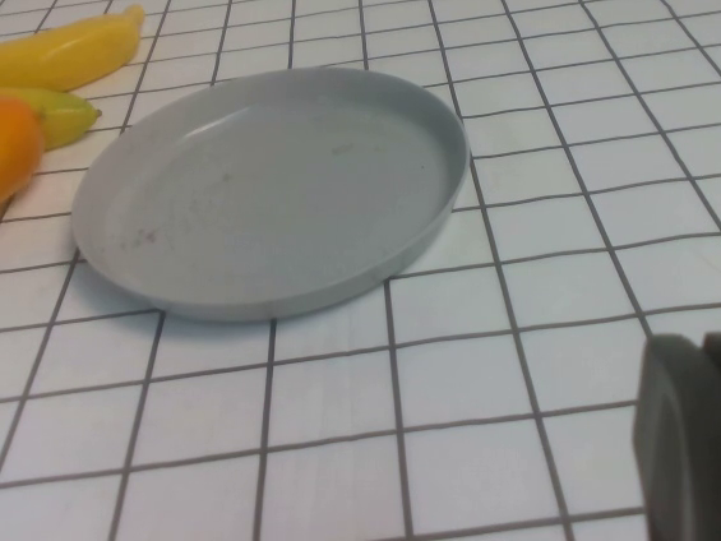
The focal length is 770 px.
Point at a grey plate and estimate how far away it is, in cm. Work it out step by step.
Pixel: (269, 190)
Edges: (76, 239), (468, 152)
Size in the image = √((468 - 76)² + (239 - 152)²) = 402 px
Real size ≈ 18.7 cm
Depth = focal length · real size / size in the image = 770 · 18.7 / 402 = 35.8 cm
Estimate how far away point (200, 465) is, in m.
0.27
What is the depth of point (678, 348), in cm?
10.9
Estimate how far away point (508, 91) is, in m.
0.45
